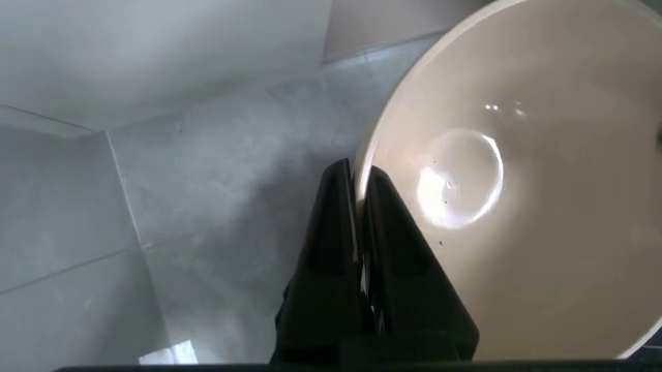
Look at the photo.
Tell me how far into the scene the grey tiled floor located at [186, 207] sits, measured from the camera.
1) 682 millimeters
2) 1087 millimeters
1
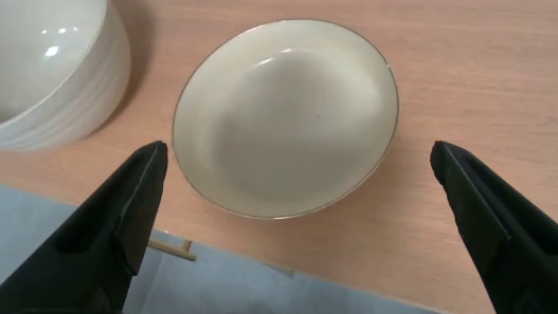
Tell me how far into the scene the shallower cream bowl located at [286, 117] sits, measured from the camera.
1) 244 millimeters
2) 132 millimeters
1
